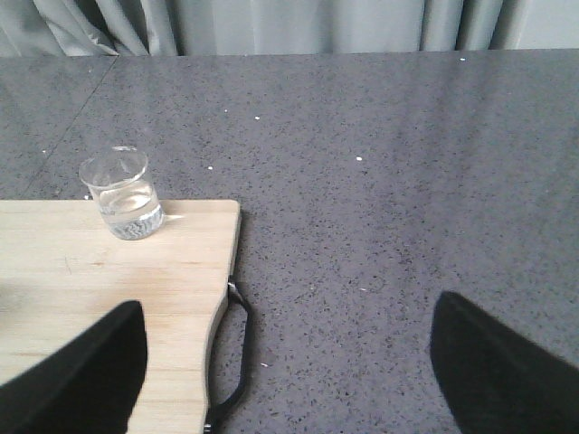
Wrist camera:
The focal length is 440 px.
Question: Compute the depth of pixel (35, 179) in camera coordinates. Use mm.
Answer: 450mm.

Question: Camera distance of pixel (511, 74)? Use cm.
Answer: 57.5cm.

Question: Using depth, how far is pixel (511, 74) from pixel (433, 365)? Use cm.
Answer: 56.0cm.

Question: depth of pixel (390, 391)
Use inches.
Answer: 11.2in.

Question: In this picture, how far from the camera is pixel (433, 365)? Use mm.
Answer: 118mm.

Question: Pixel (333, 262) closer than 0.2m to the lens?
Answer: No.

